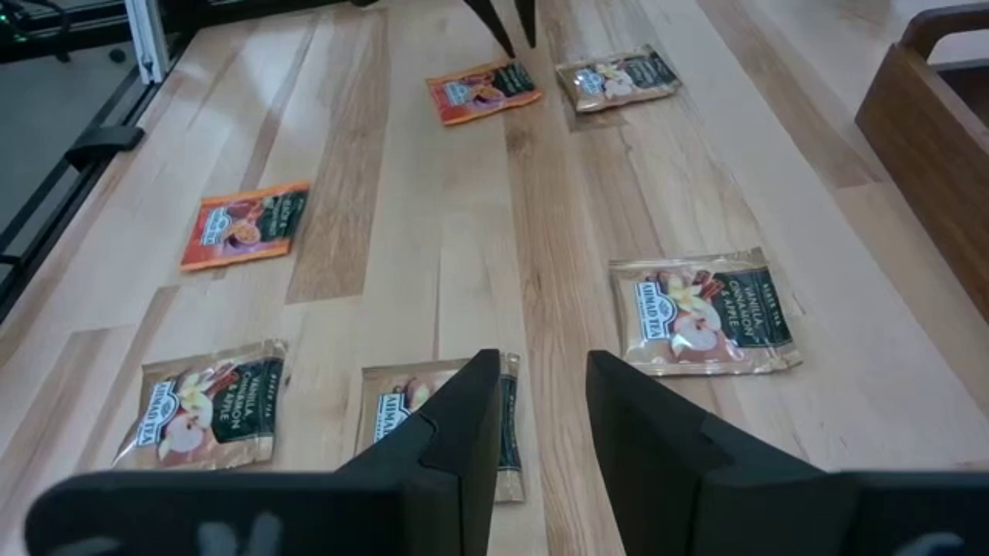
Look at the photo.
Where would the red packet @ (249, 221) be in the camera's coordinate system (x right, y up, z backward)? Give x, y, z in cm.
(-15.9, 3.8, -32.3)
